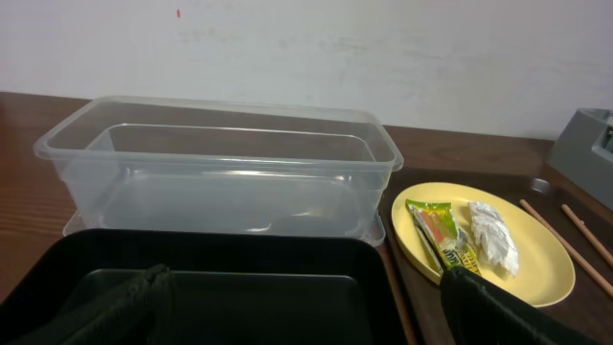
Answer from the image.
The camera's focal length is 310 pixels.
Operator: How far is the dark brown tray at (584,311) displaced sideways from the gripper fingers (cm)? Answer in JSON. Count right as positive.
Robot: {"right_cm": 25.8}
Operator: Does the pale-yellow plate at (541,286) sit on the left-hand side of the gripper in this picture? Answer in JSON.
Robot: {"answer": false}
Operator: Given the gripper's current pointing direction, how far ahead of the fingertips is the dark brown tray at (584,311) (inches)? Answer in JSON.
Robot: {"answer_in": 5.2}
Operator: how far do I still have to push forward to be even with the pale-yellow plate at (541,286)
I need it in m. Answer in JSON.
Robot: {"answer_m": 0.154}
